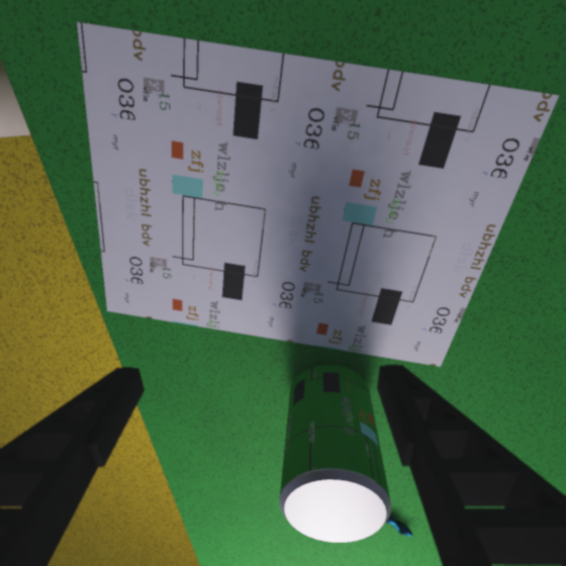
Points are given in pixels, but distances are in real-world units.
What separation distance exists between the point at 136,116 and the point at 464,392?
0.346 m

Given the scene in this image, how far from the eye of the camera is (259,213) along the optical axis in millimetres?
257

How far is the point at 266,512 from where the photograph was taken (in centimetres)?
41.9

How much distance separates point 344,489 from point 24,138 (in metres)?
1.140

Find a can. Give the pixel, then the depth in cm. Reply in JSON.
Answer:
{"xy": [333, 457], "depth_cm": 22.4}

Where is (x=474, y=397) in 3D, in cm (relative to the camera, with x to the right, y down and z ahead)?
(17.4, 10.4, 31.5)

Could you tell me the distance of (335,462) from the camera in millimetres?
221

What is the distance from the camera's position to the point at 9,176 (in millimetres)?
977

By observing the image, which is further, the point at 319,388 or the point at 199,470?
the point at 199,470

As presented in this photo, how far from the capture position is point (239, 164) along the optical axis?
0.243 metres

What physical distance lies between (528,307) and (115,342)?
35.3cm

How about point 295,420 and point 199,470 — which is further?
point 199,470

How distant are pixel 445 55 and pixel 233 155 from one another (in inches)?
5.60

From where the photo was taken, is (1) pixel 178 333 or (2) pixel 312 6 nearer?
(2) pixel 312 6

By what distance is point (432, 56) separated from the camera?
20.6cm

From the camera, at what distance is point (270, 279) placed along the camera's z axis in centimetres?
28.0

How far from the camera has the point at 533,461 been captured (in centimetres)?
34.3

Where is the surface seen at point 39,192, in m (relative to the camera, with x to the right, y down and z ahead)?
(-0.694, -0.258, 0.990)
